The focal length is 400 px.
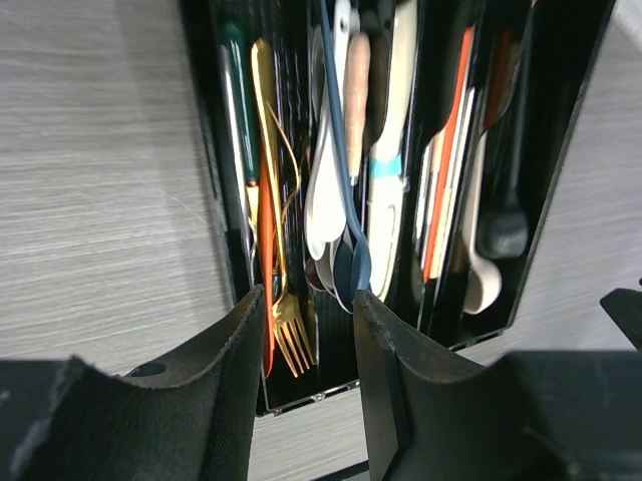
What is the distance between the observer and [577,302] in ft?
1.525

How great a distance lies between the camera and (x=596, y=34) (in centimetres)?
21.7

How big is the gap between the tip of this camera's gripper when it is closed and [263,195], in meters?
0.093

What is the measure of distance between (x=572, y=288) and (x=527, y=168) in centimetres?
24.3

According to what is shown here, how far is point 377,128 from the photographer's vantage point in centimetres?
22.4

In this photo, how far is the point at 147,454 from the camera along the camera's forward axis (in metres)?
0.047

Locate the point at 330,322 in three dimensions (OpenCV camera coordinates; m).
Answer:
(0.007, 0.061, 0.302)

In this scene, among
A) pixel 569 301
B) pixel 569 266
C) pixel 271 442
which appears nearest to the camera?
pixel 271 442

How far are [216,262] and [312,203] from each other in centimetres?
7.7

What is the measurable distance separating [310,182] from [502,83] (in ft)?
0.454

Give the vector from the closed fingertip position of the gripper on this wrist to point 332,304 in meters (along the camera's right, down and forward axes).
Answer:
(0.011, 0.028, 0.145)

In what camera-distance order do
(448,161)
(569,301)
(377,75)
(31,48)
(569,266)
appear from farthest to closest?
(569,301) → (569,266) → (448,161) → (377,75) → (31,48)

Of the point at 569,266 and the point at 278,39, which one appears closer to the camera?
the point at 278,39

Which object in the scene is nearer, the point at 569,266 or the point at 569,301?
the point at 569,266

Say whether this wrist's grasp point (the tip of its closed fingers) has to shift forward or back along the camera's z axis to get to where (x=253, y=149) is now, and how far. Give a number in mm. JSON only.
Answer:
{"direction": "forward", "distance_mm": 60}

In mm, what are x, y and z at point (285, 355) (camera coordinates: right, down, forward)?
(-25, 78, 273)

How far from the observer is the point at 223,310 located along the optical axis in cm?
27.5

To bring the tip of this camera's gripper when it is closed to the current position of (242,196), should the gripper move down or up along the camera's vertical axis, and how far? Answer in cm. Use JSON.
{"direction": "up", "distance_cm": 4.2}

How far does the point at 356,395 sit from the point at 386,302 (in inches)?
4.84

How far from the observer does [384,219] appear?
0.890 feet

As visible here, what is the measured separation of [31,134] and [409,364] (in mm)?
203

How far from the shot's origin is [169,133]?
20.6 centimetres

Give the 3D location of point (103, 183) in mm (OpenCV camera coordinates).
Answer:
(-115, -31, 206)

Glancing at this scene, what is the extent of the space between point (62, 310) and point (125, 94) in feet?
0.436

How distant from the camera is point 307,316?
27.7 centimetres

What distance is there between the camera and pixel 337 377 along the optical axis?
0.287 metres
